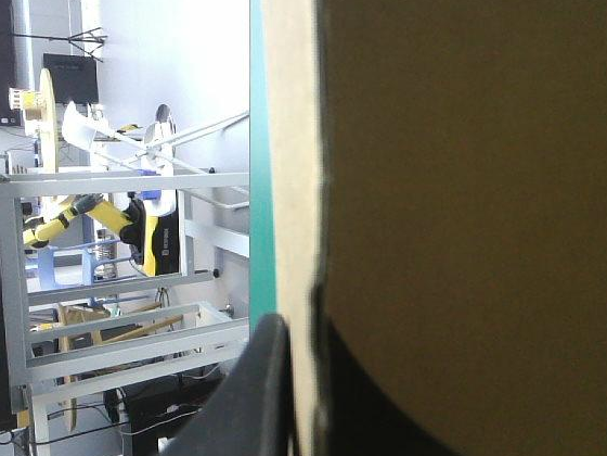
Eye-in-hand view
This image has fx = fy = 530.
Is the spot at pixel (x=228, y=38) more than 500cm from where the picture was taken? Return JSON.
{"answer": false}

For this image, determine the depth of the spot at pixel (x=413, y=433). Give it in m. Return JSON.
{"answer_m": 0.072}

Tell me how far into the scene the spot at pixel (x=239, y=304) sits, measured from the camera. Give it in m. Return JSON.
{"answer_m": 2.755}

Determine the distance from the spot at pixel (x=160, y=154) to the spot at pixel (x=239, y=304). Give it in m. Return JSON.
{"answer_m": 0.923}

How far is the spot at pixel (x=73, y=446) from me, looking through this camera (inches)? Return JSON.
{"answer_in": 99.2}

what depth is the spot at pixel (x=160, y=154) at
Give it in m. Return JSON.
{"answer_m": 2.212}

